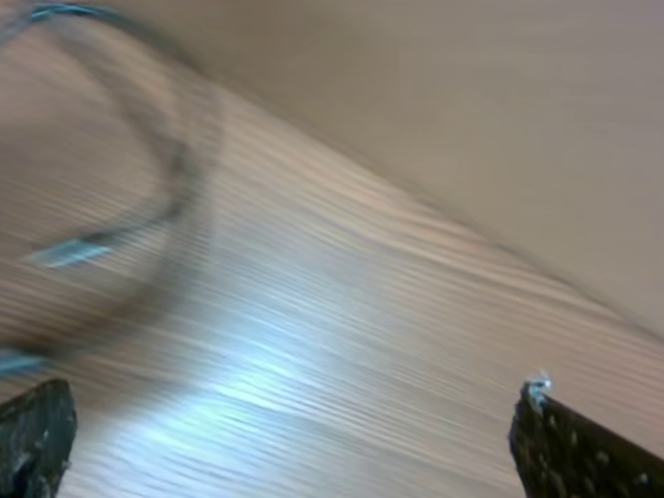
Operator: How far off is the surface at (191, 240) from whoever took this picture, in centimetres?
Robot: Around 25.4 centimetres
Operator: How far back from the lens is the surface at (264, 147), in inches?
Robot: Around 11.2 inches
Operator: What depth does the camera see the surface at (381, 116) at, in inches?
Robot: Around 10.4 inches
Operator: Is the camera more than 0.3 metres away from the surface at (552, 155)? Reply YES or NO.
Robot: NO
